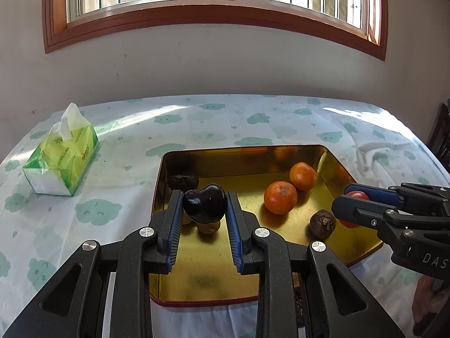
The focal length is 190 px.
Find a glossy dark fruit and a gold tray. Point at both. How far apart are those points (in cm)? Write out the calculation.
Glossy dark fruit: pixel (205, 205), depth ≈ 11.0 cm
Gold tray: pixel (205, 277), depth ≈ 15.2 cm
Difference in the image plane ≈ 9.0 cm
Depth difference = 15.2 − 11.0 = 4.2 cm
Total distance = √(difference in the image plane² + depth difference²) = √(9.0² + 4.2²) = 9.9 cm
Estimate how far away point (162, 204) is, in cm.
20.6
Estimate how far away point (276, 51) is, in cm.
58.2
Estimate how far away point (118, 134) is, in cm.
37.3
